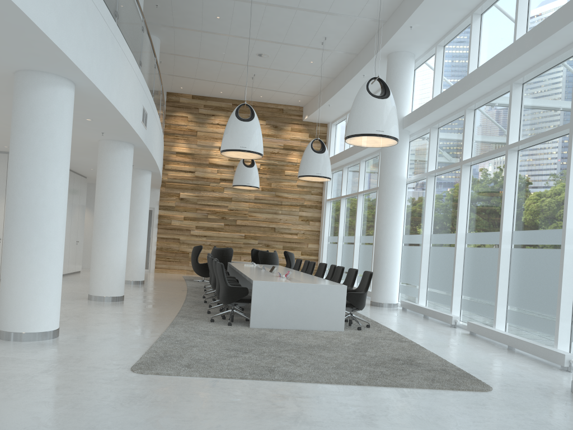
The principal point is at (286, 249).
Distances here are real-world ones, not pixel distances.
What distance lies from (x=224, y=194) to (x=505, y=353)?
13.4m

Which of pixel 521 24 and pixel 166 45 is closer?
pixel 521 24

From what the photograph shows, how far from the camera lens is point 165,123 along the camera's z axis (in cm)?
1838

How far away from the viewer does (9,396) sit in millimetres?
3801

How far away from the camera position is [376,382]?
4902 mm

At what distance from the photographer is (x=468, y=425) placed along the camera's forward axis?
12.7ft

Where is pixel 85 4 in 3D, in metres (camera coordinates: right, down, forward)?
(-2.25, -2.73, 5.54)

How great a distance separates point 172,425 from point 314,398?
134 centimetres

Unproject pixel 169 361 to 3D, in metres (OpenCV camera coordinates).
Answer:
(-1.22, 1.17, 5.18)

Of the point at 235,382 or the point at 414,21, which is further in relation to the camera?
the point at 414,21

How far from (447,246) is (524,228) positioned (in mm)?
2693

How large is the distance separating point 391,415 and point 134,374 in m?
2.38

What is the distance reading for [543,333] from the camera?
23.4 feet

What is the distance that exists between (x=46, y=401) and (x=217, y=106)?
16.3 metres

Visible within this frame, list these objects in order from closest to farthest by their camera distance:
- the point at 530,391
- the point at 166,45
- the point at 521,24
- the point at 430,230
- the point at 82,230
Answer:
the point at 530,391
the point at 521,24
the point at 430,230
the point at 166,45
the point at 82,230

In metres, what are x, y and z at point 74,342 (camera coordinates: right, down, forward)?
(-2.48, 1.09, 5.80)

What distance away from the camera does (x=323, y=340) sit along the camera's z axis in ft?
22.8

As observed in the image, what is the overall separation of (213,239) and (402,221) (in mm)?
8671

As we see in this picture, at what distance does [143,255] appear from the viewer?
44.2 ft

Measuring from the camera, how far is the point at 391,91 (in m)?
12.0

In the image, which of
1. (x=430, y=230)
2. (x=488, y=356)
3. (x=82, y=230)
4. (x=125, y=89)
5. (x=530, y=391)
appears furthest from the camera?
(x=82, y=230)

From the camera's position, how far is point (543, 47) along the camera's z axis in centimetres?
687
